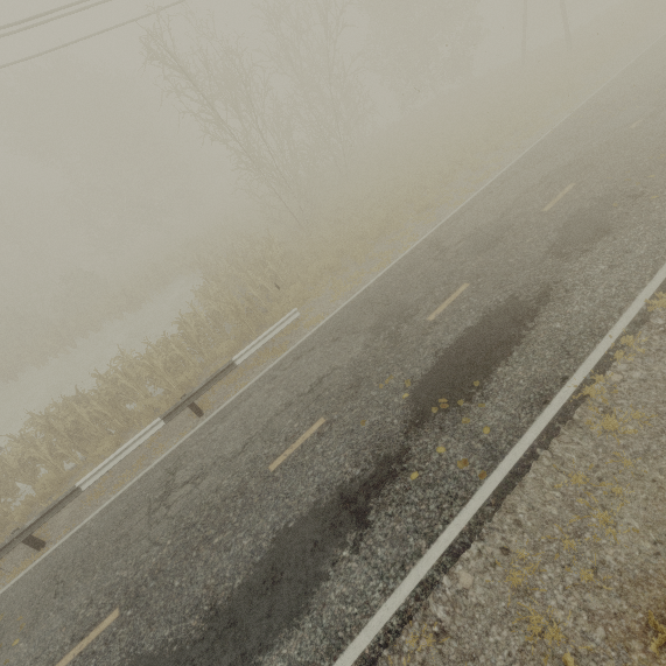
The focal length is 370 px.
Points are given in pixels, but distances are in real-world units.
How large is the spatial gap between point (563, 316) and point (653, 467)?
10.8ft

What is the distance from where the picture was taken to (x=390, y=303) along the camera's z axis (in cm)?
1071

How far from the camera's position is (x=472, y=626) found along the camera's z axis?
453cm

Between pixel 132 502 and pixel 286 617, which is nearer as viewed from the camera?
pixel 286 617

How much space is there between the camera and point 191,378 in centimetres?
1280

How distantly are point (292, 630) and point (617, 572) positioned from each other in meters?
4.32

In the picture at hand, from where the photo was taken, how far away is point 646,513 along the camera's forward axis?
179 inches

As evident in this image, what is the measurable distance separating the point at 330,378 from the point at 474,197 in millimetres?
9364

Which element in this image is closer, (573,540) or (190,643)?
(573,540)

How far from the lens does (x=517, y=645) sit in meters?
4.21

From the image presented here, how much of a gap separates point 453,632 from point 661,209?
9.81 meters

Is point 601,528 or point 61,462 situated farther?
point 61,462

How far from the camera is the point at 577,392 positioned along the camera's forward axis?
6102 mm

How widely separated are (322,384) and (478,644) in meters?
5.82

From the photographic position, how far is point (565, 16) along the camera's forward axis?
2368cm

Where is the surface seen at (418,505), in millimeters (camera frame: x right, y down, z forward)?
(1358, 2737, 5831)

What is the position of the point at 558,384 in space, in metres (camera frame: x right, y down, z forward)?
(3.91, 0.89, 6.33)

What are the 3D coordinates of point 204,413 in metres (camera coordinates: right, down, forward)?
(-3.83, 2.43, 11.31)

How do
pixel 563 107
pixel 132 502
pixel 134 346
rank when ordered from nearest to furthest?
pixel 132 502
pixel 563 107
pixel 134 346

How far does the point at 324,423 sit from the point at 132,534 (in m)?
4.92

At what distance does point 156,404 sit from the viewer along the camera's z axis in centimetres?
1263

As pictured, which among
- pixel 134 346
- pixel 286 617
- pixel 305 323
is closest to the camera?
pixel 286 617

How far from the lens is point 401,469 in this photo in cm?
643
